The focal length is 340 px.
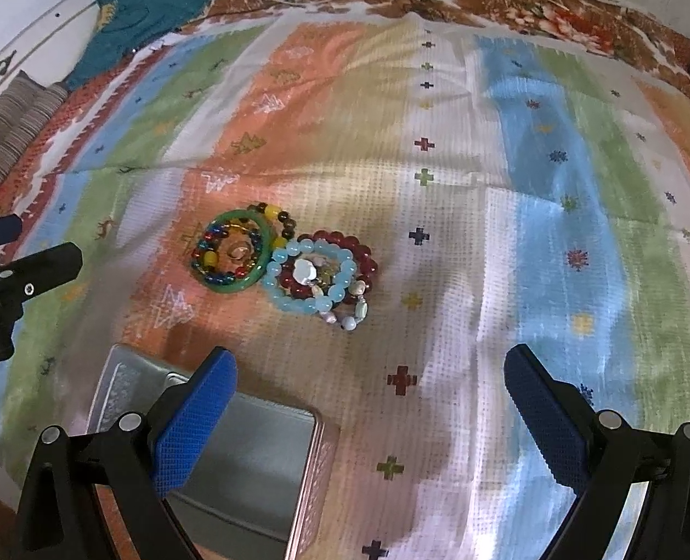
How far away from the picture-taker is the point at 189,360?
0.237 m

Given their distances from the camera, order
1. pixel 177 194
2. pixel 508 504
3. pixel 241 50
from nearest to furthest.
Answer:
pixel 508 504
pixel 177 194
pixel 241 50

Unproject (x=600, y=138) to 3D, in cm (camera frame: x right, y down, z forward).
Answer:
(31.6, -17.3, 30.3)

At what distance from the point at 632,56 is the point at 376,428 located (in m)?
0.847

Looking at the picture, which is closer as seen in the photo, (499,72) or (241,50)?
(499,72)

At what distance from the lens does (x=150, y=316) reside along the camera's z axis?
24.9 cm

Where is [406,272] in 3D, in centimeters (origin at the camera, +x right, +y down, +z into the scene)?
(4.6, -0.6, 25.0)

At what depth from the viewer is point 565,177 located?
0.878ft

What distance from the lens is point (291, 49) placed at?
425 mm

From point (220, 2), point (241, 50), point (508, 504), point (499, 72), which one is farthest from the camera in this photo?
point (220, 2)

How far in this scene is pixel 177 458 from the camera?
7.1 cm

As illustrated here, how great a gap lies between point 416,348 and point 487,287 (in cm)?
7.3

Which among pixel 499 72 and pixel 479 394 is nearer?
pixel 479 394

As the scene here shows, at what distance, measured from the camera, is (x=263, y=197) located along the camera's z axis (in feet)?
0.960

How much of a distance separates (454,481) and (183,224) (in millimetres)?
304

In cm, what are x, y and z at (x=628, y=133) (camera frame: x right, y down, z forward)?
(38.5, -19.8, 30.7)

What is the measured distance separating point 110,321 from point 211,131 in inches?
9.57

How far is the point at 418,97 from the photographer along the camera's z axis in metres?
0.342

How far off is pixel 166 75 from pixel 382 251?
0.515 m

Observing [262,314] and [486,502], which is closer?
[486,502]

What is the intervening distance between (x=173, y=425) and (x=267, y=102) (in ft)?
1.277

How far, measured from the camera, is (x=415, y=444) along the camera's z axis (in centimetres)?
18.8

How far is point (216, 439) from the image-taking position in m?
0.200
